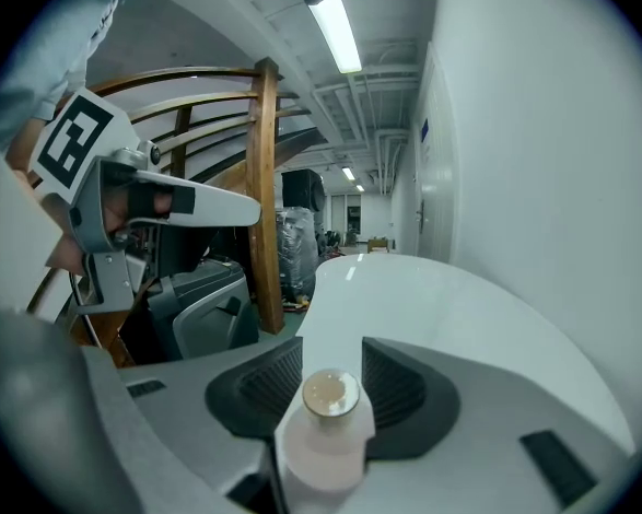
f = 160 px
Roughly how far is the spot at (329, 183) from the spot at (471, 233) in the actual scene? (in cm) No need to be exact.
238 centimeters

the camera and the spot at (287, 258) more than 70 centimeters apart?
yes

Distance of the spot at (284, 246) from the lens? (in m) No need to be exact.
1.28 meters

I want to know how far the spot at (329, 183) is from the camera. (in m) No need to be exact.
2.55 meters

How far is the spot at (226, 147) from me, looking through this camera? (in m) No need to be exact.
1.53 meters

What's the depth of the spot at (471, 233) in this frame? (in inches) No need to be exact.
20 inches

